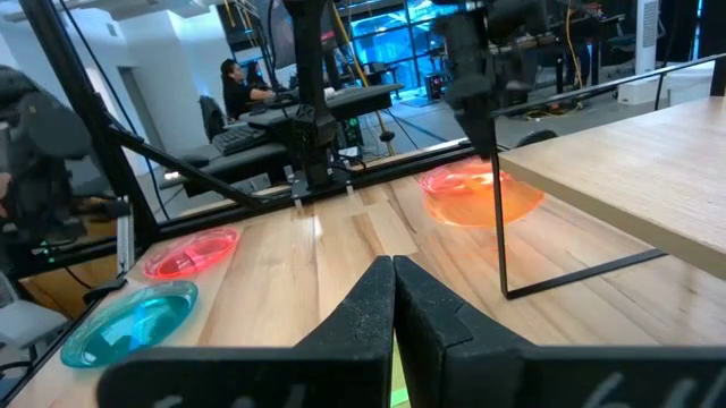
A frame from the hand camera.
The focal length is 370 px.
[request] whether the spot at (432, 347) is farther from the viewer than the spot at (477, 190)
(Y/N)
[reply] N
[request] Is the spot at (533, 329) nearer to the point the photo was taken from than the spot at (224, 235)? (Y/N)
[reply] Y
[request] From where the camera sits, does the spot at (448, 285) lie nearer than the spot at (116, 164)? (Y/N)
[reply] Y
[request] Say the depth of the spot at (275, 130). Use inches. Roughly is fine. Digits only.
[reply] 43
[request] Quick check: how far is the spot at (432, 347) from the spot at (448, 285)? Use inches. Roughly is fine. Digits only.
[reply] 14
